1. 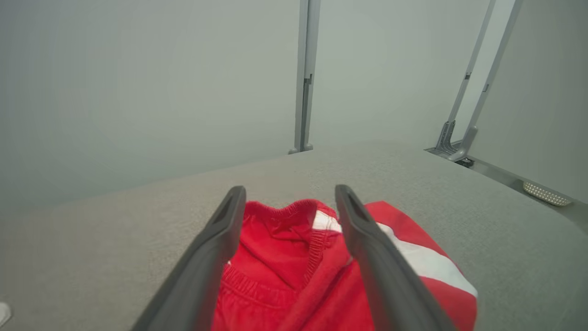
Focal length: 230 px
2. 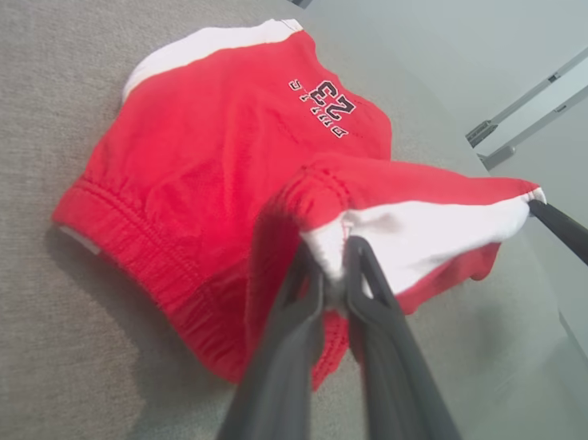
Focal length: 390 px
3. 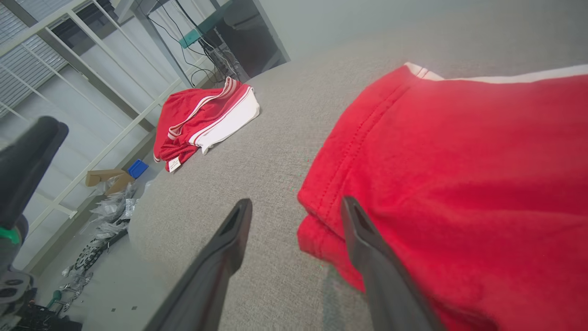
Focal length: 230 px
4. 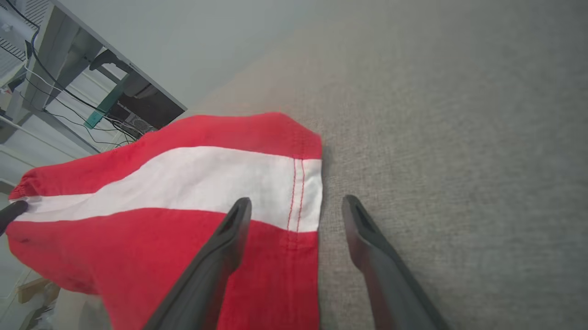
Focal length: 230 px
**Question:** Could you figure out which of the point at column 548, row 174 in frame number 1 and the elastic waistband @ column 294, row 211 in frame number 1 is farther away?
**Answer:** the point at column 548, row 174 in frame number 1

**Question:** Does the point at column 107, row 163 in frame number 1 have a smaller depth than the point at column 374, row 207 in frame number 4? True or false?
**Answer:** false

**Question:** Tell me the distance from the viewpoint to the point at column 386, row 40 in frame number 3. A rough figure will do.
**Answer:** 0.36 metres

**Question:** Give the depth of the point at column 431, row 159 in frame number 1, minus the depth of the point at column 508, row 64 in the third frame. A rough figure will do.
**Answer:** 0.34 metres

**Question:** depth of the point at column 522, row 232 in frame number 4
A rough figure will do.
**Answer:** 0.08 metres

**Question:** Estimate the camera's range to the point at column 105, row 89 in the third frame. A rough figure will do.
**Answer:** 2.16 metres

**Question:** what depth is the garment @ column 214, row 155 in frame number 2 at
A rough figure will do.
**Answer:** 0.20 metres

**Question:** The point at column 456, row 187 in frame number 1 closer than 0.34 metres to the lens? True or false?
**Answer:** false

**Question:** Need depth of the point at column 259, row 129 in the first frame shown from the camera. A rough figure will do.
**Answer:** 0.76 metres

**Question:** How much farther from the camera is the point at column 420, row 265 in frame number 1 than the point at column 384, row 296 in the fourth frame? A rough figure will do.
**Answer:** 0.14 metres

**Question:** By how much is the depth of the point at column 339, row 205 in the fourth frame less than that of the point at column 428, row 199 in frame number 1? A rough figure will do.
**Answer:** 0.25 metres

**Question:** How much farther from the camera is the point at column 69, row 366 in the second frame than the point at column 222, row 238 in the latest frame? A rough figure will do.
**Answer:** 0.07 metres

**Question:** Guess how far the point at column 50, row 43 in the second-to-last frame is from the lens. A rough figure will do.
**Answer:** 1.80 metres

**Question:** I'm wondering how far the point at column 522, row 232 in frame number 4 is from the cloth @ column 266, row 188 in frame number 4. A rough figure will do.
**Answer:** 0.11 metres

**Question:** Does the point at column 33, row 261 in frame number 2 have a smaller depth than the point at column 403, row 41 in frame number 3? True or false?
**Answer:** true

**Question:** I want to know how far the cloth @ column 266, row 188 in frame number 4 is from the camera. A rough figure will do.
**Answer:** 0.14 metres

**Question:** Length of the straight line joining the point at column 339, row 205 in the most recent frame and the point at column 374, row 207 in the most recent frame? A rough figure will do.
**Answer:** 0.02 metres

